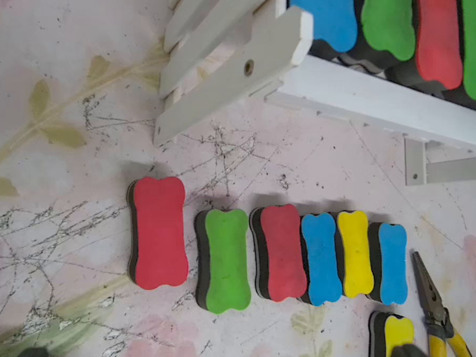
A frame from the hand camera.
Quick one: is the red eraser at [157, 196] under 70 mm wide?
=> Yes
depth of the red eraser at [157, 196]
Use mm.
=> It's roughly 247 mm from the lens.
